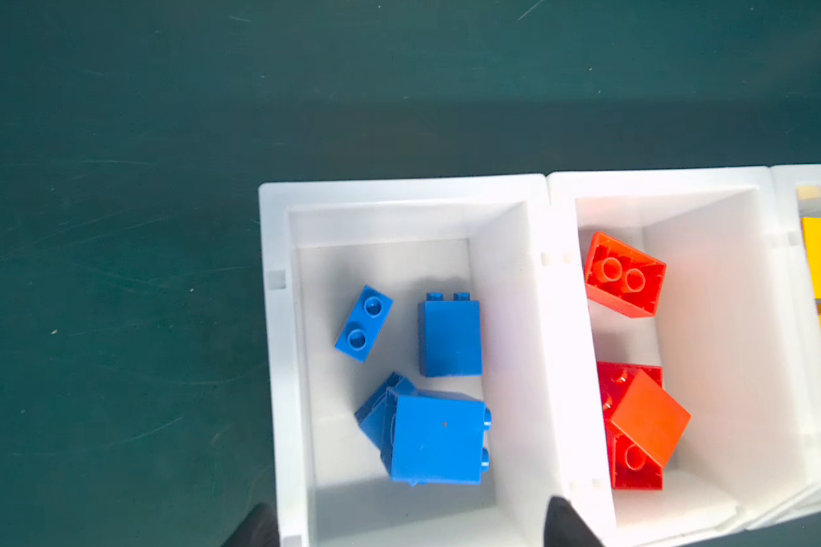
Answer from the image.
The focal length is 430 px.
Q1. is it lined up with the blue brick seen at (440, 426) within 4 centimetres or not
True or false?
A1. False

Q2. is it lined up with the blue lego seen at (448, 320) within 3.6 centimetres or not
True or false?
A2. False

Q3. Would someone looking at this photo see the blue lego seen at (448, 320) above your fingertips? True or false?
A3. True.

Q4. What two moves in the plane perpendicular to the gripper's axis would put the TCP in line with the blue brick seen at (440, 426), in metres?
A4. Move 0.014 metres right and 0.053 metres down.

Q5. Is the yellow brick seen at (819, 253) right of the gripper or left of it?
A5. The answer is right.

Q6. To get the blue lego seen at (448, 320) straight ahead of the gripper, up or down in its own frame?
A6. Go down.

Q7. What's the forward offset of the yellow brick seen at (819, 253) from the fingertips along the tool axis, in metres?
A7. 0.177 metres in the pointing direction.

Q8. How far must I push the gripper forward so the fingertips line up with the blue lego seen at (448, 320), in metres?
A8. Around 0.133 metres to go.

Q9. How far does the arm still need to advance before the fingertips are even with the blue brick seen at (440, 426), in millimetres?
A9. That'd be 69 millimetres.

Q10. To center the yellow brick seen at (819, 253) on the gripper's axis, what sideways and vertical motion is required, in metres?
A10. You'd move 0.258 metres right and 0.033 metres down.

